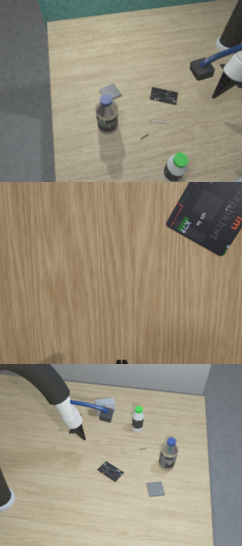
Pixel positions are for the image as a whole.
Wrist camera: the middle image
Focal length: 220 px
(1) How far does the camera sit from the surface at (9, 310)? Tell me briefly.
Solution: The surface at (9, 310) is at a depth of 19.2 centimeters.
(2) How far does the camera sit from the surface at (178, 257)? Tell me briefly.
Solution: The surface at (178, 257) is at a depth of 18.4 centimeters.
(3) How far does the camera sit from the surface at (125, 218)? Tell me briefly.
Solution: The surface at (125, 218) is at a depth of 17.8 centimeters.
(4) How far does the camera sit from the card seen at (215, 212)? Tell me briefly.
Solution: The card seen at (215, 212) is at a depth of 17.7 centimeters.
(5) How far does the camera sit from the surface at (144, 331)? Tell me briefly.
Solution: The surface at (144, 331) is at a depth of 19.6 centimeters.
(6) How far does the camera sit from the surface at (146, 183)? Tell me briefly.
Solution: The surface at (146, 183) is at a depth of 17.3 centimeters.
